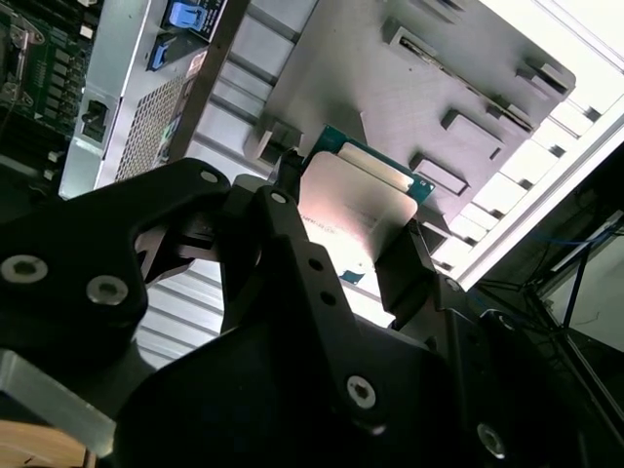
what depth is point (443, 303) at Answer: 4.4 in
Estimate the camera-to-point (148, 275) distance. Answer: 4.0 in
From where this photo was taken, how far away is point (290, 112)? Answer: 13.2 in
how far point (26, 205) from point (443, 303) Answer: 13.4 in
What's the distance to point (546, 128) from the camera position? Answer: 13.5 in
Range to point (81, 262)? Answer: 2.7 in
